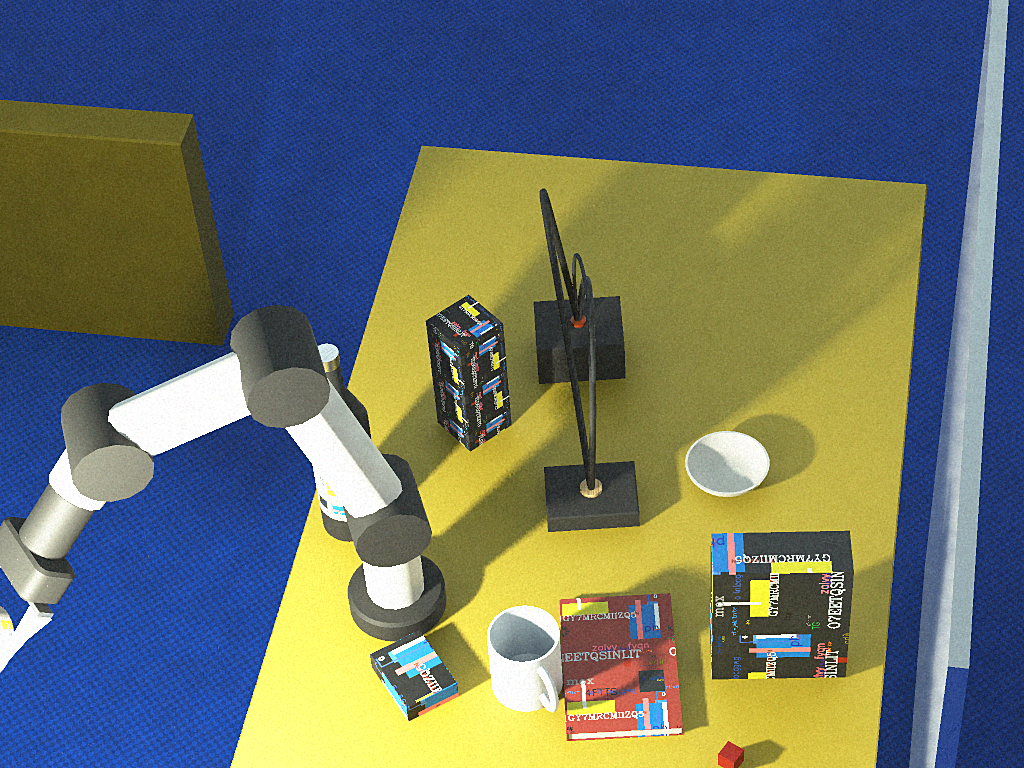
distance from the mug at [525, 659] to the spot at pixel [2, 532]	2.1 feet
depth to the block at [730, 756]	8.7 feet
viewer distance to the bowl at [727, 463]	9.8 feet
range to the box at [414, 675]	9.0 feet
depth to the mug at [525, 659]	9.2 feet
farther object (the spot at pixel [556, 469] | the spot at pixel [934, 432])	The spot at pixel [934, 432]
